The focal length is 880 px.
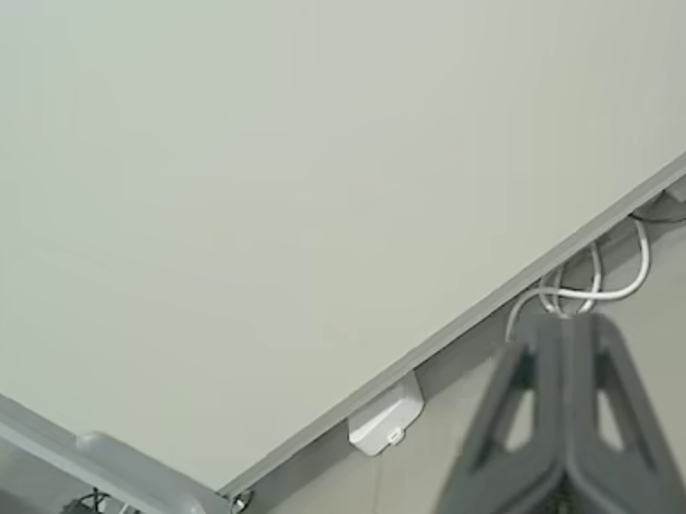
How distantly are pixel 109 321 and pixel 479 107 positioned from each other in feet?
1.423

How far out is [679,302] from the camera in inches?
30.20

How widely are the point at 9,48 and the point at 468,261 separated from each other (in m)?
0.425

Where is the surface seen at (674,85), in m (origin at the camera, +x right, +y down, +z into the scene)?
(0.290, -0.156, 0.738)

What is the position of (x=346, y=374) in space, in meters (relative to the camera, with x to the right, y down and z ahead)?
(0.004, 0.128, 0.966)

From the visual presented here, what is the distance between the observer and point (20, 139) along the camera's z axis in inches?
32.57

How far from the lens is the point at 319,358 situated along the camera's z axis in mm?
956

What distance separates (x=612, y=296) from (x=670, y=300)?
0.077 metres

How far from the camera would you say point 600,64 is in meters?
0.733

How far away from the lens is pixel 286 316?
92.2 centimetres

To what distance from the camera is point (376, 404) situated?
1024 mm

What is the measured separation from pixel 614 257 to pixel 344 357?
12.05 inches

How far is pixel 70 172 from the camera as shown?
33.17 inches

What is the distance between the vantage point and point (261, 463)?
41.58 inches

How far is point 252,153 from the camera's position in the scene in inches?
32.11

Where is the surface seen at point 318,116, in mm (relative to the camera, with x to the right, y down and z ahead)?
(-19, -122, 789)
